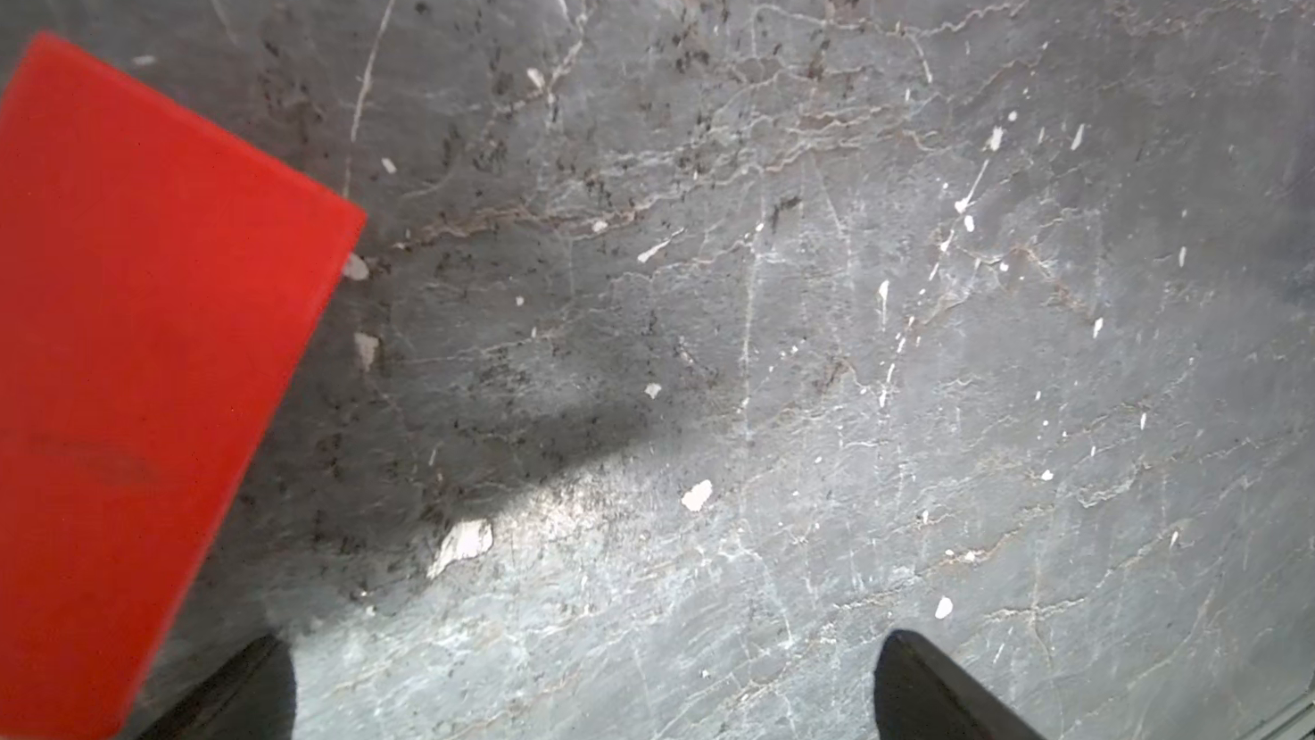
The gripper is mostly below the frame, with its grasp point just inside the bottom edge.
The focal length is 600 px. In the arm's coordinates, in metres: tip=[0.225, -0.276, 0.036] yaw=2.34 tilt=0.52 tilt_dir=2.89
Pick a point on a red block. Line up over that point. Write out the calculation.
Red block: pixel (127, 279)
Spot straight below the gripper: (521, 590)
Offset right in the image ≈ -0.049 m
Offset up in the image ≈ 0.061 m
Image right, in the arm's axes = (cos(yaw), sin(yaw)) = (cos(2.34), sin(2.34)) = (-0.696, 0.718)
Image up, in the arm's axes = (-sin(yaw), cos(yaw)) = (-0.718, -0.696)
Move = offset right × image right + offset up × image up = -0.049 × (-0.696, 0.718) + 0.061 × (-0.718, -0.696) = (-0.010, -0.078) m
Target = tip + move = (0.225, -0.276) + (-0.010, -0.078) = (0.215, -0.354) m
Length of the move = √((-0.010)² + (-0.078)²) = 0.079 m
Lined up before the move (within 0.02 m)? 0.079 ≥ 0.02, so no
